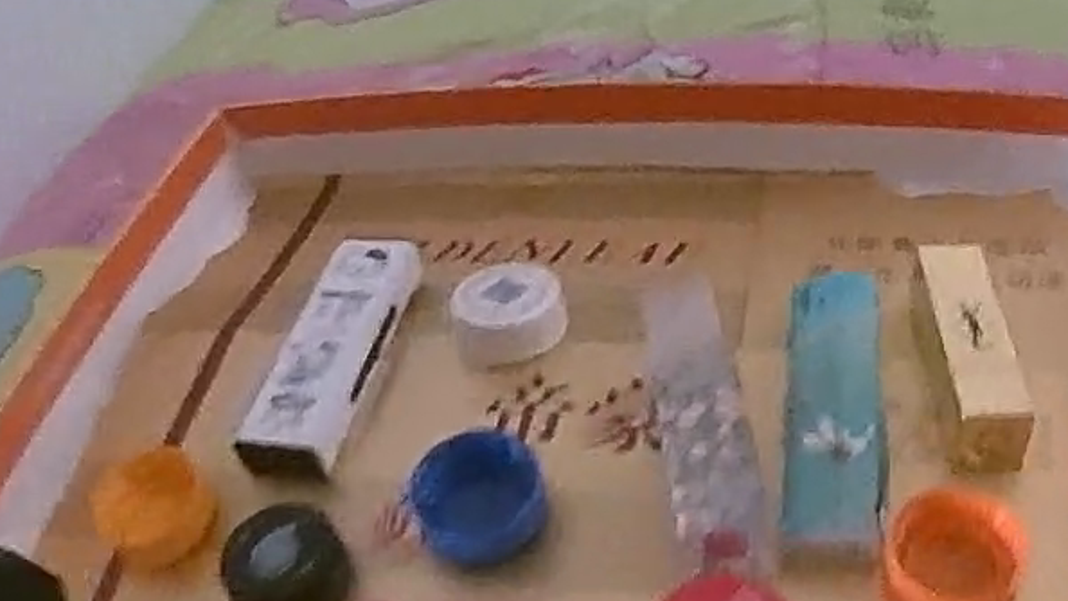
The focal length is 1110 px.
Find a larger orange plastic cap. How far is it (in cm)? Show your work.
Position in the image: (955, 553)
Opposite edges: (884, 547), (1022, 581)
Span in pixels = sqrt((1022 - 884)^2 + (581 - 547)^2) = 142 px
Physical span: about 3.0 cm
Depth = focal length * physical span / span in pixels = 1110 * 3.0 / 142 = 23.5 cm
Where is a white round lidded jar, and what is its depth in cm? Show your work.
Position in the image: (511, 310)
Opposite edges: (452, 325), (564, 302)
Span in pixels = sqrt((564 - 452)^2 + (325 - 302)^2) = 114 px
Physical span: about 2.9 cm
Depth = focal length * physical span / span in pixels = 1110 * 2.9 / 114 = 28.2 cm
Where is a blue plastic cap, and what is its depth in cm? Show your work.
Position in the image: (475, 499)
Opposite edges: (428, 552), (531, 449)
Span in pixels = sqrt((531 - 428)^2 + (552 - 449)^2) = 146 px
Physical span: about 3.3 cm
Depth = focal length * physical span / span in pixels = 1110 * 3.3 / 146 = 25.1 cm
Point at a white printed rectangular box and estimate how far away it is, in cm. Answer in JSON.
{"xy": [326, 369], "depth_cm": 27.2}
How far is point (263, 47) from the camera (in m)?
0.454
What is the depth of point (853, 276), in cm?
27.6
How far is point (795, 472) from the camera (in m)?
0.239
